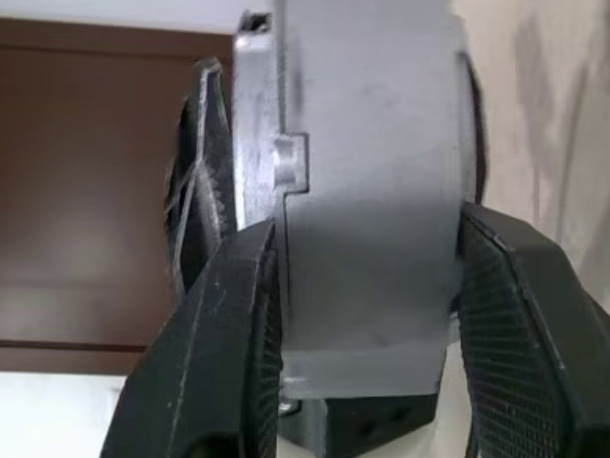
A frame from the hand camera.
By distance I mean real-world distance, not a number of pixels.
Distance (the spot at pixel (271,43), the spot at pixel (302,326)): 5cm
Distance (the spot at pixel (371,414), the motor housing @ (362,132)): 12cm
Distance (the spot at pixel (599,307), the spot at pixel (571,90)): 18cm
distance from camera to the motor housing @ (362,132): 9cm
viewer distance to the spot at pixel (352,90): 9cm
